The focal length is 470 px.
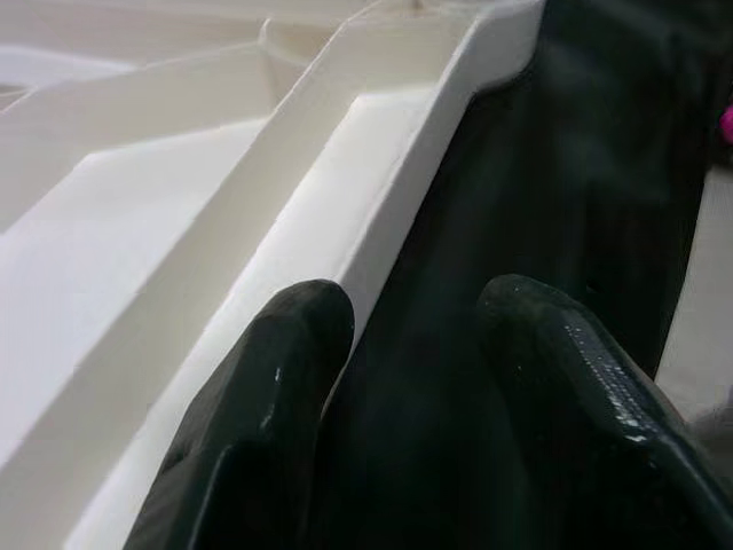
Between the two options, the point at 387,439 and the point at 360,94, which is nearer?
the point at 387,439

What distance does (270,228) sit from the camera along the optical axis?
15.9 centimetres

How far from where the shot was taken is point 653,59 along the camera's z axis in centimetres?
19.2

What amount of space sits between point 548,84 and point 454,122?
0.045m

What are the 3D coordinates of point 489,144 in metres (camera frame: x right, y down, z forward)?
(0.042, -0.044, 0.163)

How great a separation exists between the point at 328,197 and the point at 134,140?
10.1 cm

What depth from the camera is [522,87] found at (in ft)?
0.592

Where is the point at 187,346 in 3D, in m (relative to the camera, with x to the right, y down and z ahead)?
(-0.052, 0.022, 0.133)

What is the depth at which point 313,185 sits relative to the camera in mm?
171

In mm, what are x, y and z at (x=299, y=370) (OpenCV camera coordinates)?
(-11, 15, 69)

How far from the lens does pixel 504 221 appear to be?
0.144 metres

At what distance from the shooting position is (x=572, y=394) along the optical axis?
2.46 inches

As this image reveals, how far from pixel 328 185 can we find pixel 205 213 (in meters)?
0.046

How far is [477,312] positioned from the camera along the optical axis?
0.098 m

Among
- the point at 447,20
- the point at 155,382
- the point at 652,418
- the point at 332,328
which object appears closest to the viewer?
the point at 652,418

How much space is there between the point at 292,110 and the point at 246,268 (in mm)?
62

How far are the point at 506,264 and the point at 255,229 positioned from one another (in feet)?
0.264

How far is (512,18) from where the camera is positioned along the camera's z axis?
0.174 meters

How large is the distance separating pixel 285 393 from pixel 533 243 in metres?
0.101

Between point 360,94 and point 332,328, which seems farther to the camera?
point 360,94

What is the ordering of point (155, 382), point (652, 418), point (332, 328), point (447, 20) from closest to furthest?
point (652, 418), point (332, 328), point (155, 382), point (447, 20)

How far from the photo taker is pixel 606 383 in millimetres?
60
